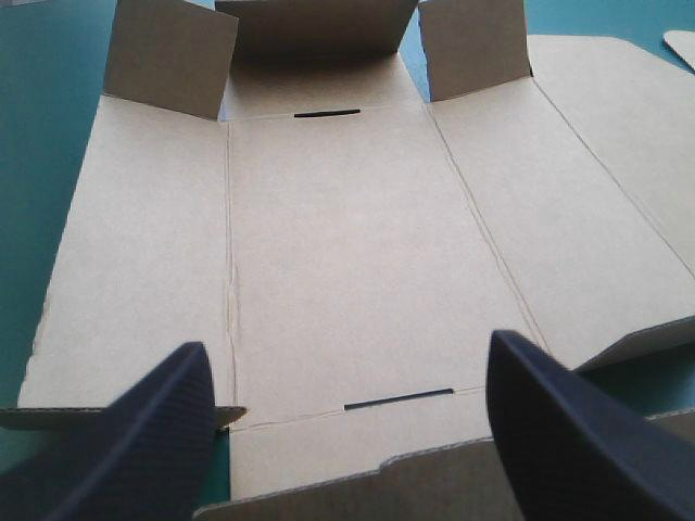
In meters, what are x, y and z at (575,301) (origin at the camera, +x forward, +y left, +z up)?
(0.335, -0.143, -0.042)

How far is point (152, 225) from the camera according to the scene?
0.373 meters

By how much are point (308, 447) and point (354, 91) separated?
0.341 metres

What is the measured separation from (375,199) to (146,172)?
0.570 feet

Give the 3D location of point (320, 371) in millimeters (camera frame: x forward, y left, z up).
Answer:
(301, 13, -77)

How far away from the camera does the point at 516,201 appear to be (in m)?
0.401

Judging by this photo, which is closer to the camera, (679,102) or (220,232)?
(220,232)

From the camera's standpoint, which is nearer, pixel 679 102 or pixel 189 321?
pixel 189 321

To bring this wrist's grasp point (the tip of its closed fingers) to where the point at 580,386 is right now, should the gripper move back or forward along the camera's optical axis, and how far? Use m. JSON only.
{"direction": "back", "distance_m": 0.029}

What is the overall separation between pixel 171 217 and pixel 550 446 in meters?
0.337

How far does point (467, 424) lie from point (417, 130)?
0.265 metres

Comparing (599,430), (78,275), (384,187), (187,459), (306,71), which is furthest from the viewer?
(306,71)

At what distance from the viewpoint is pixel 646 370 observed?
302 mm

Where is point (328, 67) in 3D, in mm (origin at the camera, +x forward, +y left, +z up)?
(540, 15, 167)

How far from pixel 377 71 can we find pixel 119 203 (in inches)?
11.30

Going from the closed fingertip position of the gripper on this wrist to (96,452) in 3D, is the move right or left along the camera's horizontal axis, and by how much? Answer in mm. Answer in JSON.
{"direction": "left", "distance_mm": 36}

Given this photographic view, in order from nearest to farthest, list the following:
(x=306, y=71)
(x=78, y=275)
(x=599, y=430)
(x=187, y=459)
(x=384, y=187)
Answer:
(x=599, y=430) < (x=187, y=459) < (x=78, y=275) < (x=384, y=187) < (x=306, y=71)

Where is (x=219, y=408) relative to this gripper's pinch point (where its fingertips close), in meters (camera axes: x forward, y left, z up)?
(0.152, 0.064, -0.057)

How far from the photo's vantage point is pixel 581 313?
0.329 metres

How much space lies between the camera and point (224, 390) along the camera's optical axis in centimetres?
29.2

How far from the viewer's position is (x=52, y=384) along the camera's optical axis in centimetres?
26.5

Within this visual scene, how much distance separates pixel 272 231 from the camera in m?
0.378

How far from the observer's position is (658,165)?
429 mm

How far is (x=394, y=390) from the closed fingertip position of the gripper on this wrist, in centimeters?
18.3

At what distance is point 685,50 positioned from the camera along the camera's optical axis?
55.8 centimetres

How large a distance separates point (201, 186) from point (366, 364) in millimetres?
197

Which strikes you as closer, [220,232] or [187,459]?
[187,459]
